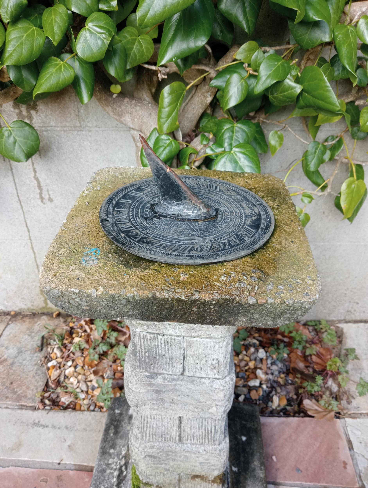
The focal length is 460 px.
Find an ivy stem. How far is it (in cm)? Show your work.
Position in the image: (209, 73)
Endpoints: (185, 89), (240, 60)
Size in pixels = √((240 - 185)² + (89 - 60)²) = 62 px
Real size ≈ 11.1 cm
Distance = focal length × real size / size in pixels = 460 × 11.1 / 62 = 82.4 cm
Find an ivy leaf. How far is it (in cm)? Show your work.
Position in the image: (347, 48)
Endpoints: (342, 24), (354, 86)
Size in pixels = √((354 - 342)² + (86 - 24)²) = 63 px
Real size ≈ 10.0 cm
Distance = focal length × real size / size in pixels = 460 × 10.0 / 63 = 73.0 cm
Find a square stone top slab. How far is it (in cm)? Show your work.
Position in the image: (181, 286)
Endpoints: (44, 261), (315, 271)
Size in pixels = √((315 - 44)² + (271 - 261)²) = 271 px
Real size ≈ 32.0 cm
Distance = focal length × real size / size in pixels = 460 × 32.0 / 271 = 54.3 cm
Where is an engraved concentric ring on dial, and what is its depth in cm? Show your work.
Position in the image: (187, 235)
Endpoints: (100, 220), (272, 225)
Size in pixels = √((272 - 100)² + (225 - 220)²) = 172 px
Real size ≈ 22.7 cm
Distance = focal length × real size / size in pixels = 460 × 22.7 / 172 = 60.7 cm
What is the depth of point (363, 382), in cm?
96.7
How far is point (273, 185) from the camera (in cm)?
72.7
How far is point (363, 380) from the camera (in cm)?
97.1
